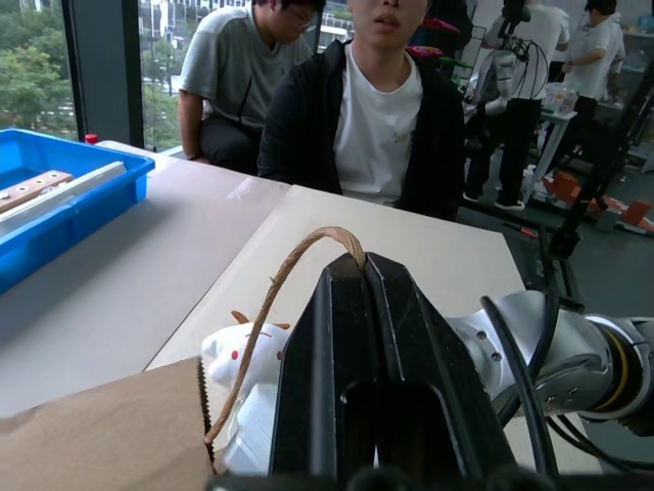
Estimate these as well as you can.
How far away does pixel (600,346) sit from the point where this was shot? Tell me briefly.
About 0.230 m.

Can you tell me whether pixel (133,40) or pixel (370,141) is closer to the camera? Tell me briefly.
Pixel (370,141) sits closer.

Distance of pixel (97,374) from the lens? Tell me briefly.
Looks like 0.332 m.

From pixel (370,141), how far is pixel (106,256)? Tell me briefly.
Close to 0.622 m.

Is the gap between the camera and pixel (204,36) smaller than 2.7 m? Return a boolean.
true

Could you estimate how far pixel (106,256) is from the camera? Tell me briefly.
Approximately 0.471 m.

